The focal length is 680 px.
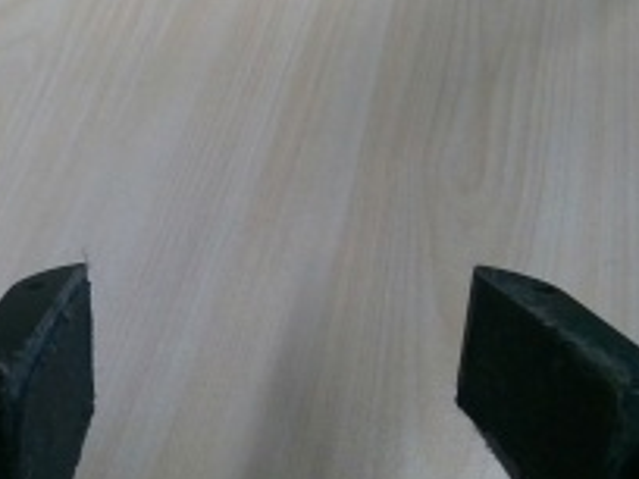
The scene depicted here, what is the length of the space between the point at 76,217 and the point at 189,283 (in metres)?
0.043

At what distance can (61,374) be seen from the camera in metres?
0.082

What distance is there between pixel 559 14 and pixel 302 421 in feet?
0.636

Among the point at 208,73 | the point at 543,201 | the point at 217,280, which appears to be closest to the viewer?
the point at 217,280

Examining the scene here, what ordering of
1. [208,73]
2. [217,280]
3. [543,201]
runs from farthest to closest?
[208,73] > [543,201] > [217,280]

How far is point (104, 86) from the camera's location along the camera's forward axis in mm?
236

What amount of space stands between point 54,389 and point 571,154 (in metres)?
0.199

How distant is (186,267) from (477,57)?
5.37 inches

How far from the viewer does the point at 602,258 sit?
214mm

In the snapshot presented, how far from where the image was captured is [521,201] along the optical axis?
0.731ft

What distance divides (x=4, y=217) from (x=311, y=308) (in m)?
0.098

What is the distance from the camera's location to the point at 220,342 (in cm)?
18.3

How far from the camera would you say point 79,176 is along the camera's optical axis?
0.694 feet

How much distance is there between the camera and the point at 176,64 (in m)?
0.245

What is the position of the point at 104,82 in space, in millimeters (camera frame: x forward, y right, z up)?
(236, -77, 56)

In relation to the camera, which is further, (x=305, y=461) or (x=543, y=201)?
(x=543, y=201)

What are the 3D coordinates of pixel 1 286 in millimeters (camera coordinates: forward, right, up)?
(186, -92, -13)

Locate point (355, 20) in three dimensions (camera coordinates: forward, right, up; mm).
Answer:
(267, 12, 83)

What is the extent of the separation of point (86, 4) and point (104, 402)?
0.166 metres

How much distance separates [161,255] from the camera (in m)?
0.198

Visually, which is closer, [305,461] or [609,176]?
[305,461]

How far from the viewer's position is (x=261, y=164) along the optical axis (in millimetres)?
222
